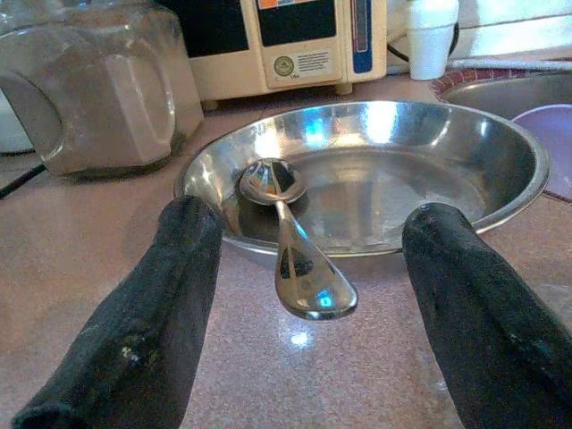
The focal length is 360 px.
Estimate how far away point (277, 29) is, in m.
0.342
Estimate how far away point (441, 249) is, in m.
0.083
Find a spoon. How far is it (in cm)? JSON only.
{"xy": [273, 187], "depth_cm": 21.0}
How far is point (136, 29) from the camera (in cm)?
24.7
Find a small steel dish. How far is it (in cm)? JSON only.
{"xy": [374, 160], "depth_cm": 24.3}
